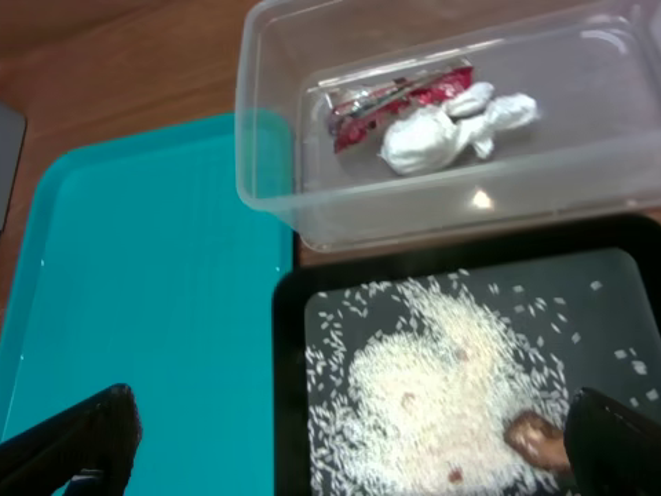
(1) I'd like the distance from the camera to the spot at pixel <101, 452>. Answer in centimetres. Leave out the unit.
Solution: 8.4
(2) what depth is the spot at pixel <294, 247> at
Answer in centimetres. Leave out the unit.
Solution: 39.3
(3) How far off is the spot at pixel <278, 397> from whoever took this picture in centimetres? Leave out the unit.
Solution: 32.0
(4) What distance separates the spot at pixel <504, 156> from the camera in centimetres? Leave out the unit.
Solution: 35.8
(5) From where the camera is, is the spot at pixel <624, 353> the more distant one compared to the spot at pixel <518, 53>?
Solution: no
